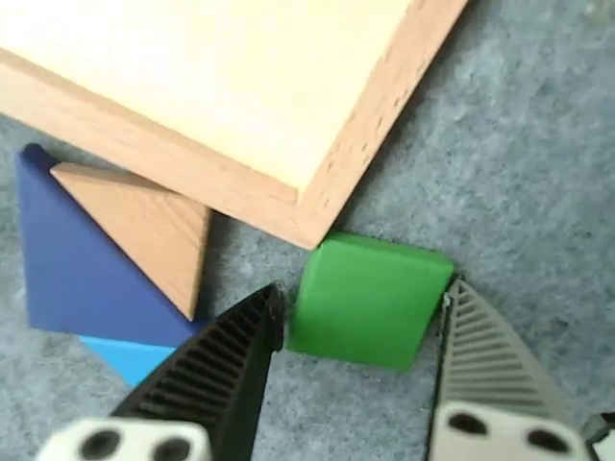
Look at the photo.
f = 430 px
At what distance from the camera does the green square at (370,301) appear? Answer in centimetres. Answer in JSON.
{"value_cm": 11.1}
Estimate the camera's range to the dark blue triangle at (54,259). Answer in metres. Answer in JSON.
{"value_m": 0.105}
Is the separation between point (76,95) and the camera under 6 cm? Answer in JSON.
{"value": false}
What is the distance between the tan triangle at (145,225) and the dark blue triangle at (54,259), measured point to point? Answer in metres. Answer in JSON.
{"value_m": 0.025}
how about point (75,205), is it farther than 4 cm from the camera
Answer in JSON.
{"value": true}
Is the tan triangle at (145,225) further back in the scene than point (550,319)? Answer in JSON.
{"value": false}
